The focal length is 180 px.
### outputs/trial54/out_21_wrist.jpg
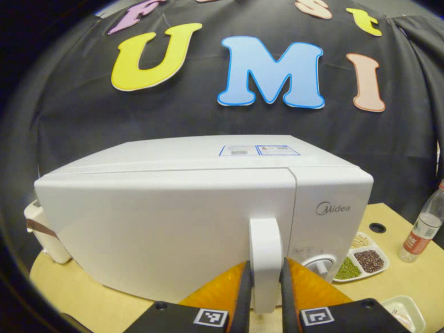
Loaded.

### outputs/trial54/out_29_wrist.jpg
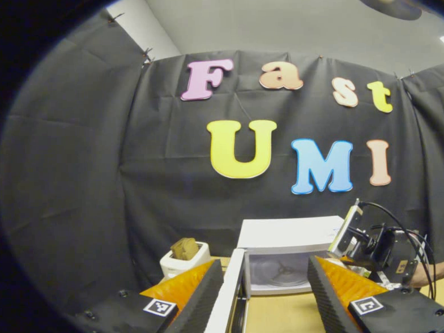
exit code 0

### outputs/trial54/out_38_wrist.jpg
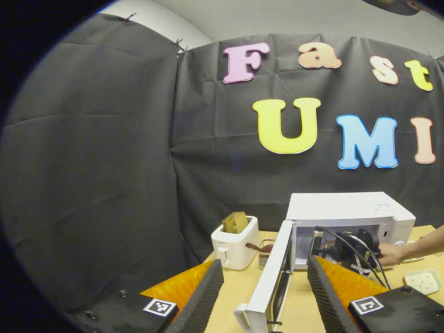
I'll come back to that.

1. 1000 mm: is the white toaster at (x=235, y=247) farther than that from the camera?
No.
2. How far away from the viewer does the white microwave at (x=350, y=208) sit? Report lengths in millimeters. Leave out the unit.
467
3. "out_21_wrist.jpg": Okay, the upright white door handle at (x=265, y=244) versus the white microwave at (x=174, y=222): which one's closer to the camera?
upright white door handle
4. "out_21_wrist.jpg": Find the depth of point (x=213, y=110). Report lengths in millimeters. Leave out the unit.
538
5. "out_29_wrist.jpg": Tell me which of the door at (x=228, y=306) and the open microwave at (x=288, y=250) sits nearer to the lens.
door
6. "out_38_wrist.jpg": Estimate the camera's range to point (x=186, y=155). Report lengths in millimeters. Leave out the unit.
1030
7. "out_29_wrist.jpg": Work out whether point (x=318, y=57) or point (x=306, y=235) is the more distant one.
point (x=318, y=57)
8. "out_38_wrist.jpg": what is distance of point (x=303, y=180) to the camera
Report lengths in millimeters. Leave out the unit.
832
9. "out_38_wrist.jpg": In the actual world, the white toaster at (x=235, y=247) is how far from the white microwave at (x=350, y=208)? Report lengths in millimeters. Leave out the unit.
428
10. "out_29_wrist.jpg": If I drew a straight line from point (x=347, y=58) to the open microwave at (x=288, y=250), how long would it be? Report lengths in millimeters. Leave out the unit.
1549
